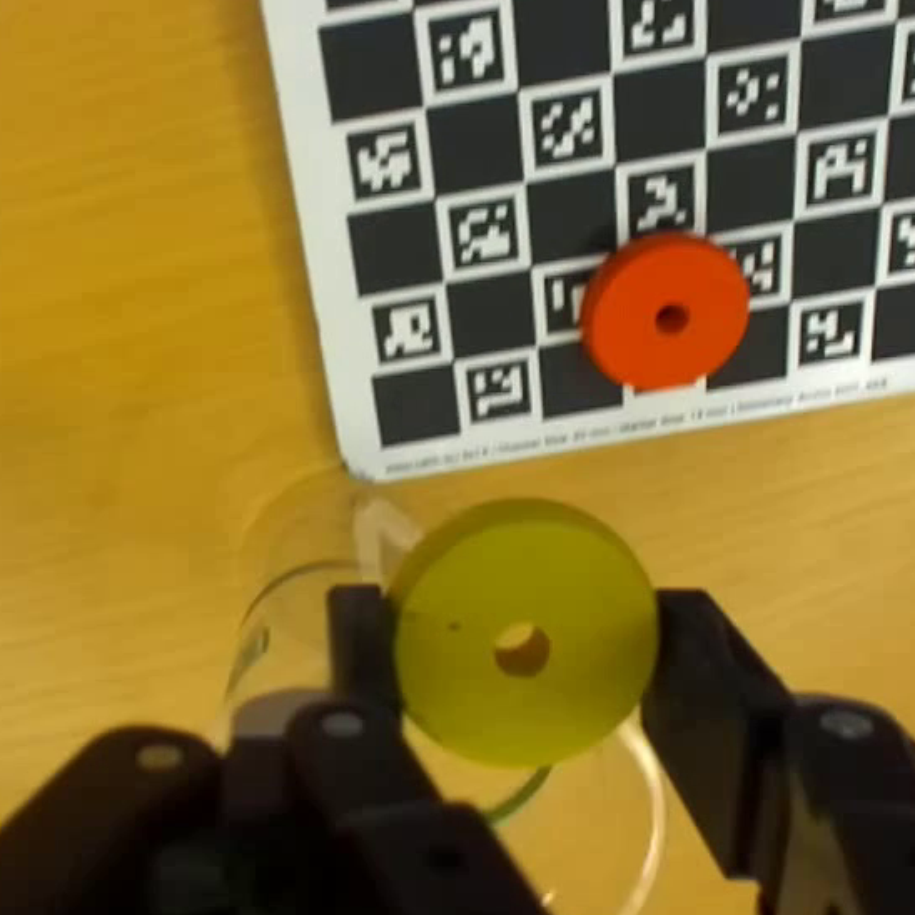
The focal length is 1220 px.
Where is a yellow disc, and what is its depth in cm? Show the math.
Pixel: (531, 570)
Edge pixels: (512, 498), (540, 770)
Span in the image = √((540 − 512)² + (770 − 498)²) = 273 px
Real span ≈ 3.8 cm
Depth = focal length × real span ÷ span in the image = 1220 × 3.8 ÷ 273 = 17.0 cm
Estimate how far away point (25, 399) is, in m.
0.295
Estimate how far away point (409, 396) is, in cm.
29.3
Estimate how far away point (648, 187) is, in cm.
27.1
